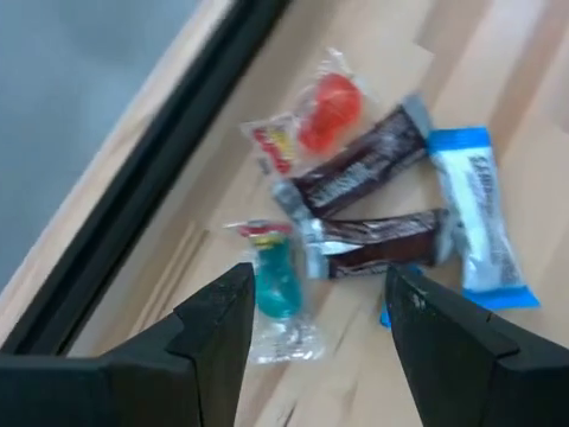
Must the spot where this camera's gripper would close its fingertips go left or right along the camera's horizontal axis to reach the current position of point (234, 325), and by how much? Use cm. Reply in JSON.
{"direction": "left", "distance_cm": 2.2}

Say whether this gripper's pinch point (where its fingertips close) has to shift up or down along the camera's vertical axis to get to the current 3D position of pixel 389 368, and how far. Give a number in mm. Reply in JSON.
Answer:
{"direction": "down", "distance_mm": 54}

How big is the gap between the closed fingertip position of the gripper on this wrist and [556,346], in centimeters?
5.8

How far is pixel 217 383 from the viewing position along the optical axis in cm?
6.9

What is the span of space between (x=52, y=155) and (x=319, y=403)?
3.852 ft

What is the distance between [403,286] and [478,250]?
0.10 m

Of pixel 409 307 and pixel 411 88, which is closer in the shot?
pixel 409 307

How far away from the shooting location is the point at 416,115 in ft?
0.63

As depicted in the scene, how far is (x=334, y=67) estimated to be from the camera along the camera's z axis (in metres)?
0.21

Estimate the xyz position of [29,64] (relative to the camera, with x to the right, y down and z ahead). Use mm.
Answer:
(-777, -452, 1170)

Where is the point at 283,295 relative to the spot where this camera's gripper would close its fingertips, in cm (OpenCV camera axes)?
(-1.2, 1.8, 7.0)

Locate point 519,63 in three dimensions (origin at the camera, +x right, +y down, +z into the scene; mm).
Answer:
(130, -83, 209)

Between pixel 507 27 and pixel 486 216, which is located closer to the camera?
pixel 486 216

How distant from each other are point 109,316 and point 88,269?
0.03 m

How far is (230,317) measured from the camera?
7.6 cm

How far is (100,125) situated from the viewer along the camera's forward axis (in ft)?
3.67

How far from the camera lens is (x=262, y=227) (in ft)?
0.61

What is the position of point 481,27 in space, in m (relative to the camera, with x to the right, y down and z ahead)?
(0.111, -0.104, 0.213)

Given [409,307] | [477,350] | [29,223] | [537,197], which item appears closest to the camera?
[477,350]

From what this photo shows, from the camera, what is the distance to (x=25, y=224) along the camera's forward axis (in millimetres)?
1061

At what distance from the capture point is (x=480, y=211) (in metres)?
0.17

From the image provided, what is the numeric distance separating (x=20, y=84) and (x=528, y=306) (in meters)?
1.40

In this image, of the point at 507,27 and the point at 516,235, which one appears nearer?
the point at 516,235

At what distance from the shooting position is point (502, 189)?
0.644 ft

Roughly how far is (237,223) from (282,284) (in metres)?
0.04

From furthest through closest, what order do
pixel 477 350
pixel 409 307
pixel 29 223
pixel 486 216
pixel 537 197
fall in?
pixel 29 223
pixel 537 197
pixel 486 216
pixel 409 307
pixel 477 350

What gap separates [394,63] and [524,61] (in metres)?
0.07
